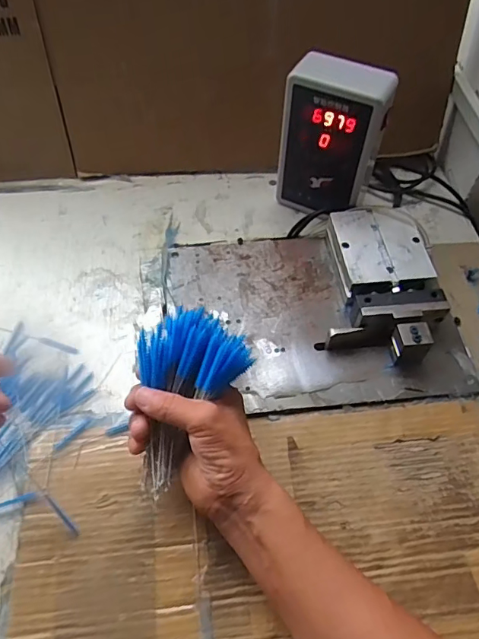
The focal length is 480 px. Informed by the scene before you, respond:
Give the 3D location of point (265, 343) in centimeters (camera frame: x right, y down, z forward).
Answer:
(2.8, 2.6, 51.7)

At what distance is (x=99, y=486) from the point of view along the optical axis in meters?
0.437

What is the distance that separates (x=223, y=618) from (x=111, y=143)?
1.935 feet

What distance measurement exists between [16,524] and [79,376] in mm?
146

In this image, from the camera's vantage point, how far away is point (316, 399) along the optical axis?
482 mm

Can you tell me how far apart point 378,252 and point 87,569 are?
0.425 metres

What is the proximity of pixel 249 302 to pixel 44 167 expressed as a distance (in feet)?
1.209

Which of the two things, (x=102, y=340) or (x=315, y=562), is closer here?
(x=315, y=562)

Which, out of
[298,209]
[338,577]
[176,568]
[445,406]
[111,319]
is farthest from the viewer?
[298,209]

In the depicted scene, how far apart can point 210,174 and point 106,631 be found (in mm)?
557

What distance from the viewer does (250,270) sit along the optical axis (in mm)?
575

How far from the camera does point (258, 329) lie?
526 millimetres

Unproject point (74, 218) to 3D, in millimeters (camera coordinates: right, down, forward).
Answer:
(-218, -133, 638)

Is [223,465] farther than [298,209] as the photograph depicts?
No

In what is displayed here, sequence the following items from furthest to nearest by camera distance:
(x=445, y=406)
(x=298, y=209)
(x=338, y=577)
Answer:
1. (x=298, y=209)
2. (x=445, y=406)
3. (x=338, y=577)

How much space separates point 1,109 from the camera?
25.21 inches

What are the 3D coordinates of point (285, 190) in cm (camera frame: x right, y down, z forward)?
(6.1, -17.0, 63.6)

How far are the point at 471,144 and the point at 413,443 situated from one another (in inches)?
16.07

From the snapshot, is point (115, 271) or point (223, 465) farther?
point (115, 271)

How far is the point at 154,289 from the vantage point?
0.572m

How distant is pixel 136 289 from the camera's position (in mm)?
572

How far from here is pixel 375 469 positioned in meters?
0.449

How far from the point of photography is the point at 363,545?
1.367ft
